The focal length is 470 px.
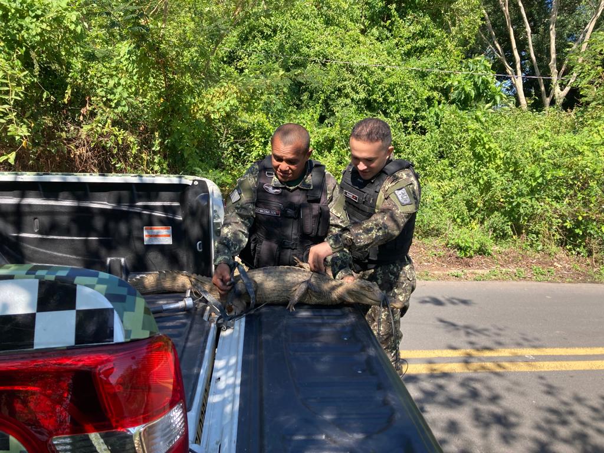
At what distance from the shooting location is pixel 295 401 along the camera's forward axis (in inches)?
59.4

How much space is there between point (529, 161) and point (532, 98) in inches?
599

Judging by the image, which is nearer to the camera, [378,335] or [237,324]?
[237,324]

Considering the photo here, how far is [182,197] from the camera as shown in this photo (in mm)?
2768

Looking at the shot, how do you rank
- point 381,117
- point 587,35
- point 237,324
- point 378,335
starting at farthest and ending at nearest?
point 587,35, point 381,117, point 378,335, point 237,324

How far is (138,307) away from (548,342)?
4.24 metres

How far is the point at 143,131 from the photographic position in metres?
5.77

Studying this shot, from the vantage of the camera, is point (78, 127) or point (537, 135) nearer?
point (78, 127)

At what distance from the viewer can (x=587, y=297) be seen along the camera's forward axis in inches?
217

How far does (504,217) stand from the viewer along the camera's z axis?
6.82 metres

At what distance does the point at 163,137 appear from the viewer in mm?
5699

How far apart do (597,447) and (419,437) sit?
7.34 feet

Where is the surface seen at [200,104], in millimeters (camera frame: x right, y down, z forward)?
(-1201, -1445, 5586)

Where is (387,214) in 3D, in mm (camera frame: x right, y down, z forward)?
(464, -66, 2576)

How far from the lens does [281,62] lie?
31.8 ft

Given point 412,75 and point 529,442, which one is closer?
point 529,442

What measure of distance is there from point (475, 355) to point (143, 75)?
169 inches

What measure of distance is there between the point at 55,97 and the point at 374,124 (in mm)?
4160

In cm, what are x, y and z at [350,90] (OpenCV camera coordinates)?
(95, -266, 926)

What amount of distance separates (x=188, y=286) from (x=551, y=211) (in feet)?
19.8

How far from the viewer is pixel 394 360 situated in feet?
9.62

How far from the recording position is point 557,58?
2052cm

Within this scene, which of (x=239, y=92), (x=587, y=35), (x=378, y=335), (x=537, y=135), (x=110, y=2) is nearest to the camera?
(x=378, y=335)
